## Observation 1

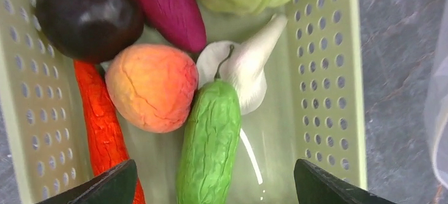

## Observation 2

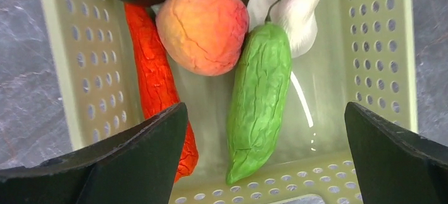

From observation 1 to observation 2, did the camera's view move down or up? down
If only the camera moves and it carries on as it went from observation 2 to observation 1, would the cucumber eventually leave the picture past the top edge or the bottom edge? the bottom edge
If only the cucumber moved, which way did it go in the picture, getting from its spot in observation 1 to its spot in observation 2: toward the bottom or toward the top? toward the top
